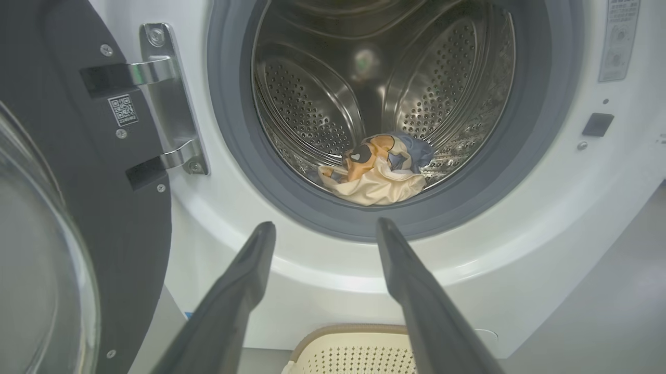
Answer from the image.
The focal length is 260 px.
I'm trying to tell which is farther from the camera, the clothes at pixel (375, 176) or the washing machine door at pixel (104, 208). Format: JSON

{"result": "clothes"}

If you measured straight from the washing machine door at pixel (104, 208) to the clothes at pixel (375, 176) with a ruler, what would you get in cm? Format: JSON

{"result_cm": 29.7}

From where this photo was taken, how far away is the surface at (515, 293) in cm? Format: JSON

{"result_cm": 35.2}

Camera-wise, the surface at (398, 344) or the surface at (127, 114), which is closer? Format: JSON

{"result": "surface at (127, 114)"}

